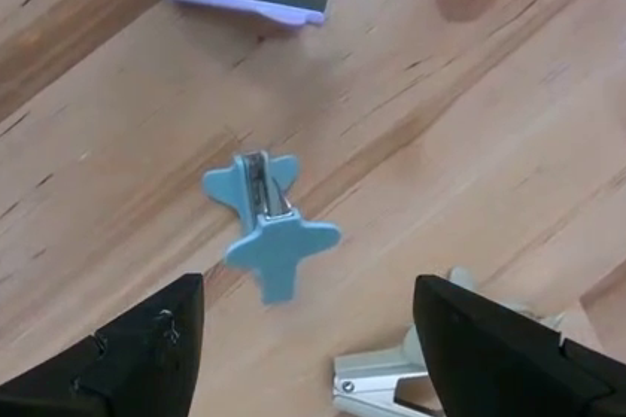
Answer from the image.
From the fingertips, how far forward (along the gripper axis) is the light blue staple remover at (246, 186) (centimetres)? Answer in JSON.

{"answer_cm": 7.4}

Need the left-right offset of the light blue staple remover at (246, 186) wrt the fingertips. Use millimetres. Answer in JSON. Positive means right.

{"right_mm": -17}

